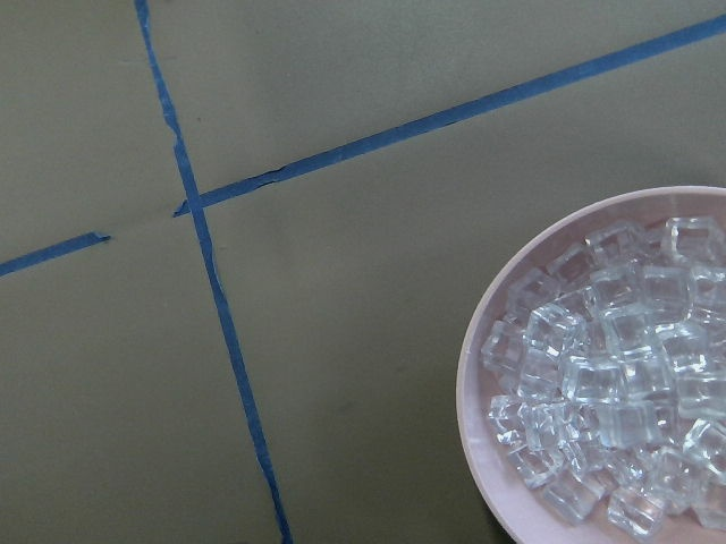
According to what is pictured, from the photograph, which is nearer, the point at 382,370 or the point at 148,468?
the point at 382,370

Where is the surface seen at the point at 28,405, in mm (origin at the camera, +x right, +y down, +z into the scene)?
(-269, 108, 420)

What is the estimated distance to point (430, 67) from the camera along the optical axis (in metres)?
0.353

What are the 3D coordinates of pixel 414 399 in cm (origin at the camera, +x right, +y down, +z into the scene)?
(3.5, 8.9, 36.2)

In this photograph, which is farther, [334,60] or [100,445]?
[100,445]

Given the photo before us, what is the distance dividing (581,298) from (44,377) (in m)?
0.401

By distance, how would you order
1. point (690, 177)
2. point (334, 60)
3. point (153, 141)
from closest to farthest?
point (690, 177) → point (334, 60) → point (153, 141)

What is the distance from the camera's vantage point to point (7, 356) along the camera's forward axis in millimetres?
422

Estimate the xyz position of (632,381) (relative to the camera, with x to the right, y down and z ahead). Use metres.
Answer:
(0.144, 0.060, 0.282)

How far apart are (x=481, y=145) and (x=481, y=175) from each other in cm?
2.0

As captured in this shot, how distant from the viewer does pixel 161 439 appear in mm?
399

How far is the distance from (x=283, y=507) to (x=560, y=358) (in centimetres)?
22.9

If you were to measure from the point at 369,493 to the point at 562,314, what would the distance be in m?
0.188

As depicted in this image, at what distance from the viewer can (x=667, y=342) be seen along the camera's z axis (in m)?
0.279

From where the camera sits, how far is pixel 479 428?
0.951 feet

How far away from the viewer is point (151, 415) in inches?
15.73

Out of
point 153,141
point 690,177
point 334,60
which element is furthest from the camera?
point 153,141

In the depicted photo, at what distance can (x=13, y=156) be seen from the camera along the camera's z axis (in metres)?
0.416

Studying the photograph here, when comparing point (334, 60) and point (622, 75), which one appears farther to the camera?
point (334, 60)

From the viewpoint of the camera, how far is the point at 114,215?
0.401 metres

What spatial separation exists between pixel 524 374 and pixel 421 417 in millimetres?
94

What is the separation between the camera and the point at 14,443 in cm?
42.3

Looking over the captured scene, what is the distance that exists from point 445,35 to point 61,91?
29.5 cm
